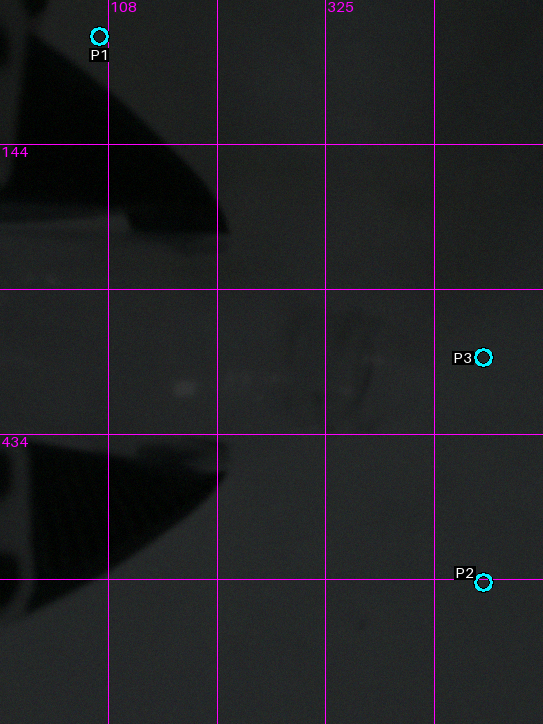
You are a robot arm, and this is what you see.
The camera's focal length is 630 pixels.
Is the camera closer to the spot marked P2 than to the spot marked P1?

Yes

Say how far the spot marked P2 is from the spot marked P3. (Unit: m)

About 0.061 metres apart.

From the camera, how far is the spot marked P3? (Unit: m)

Roughly 0.165 metres from the viewpoint.

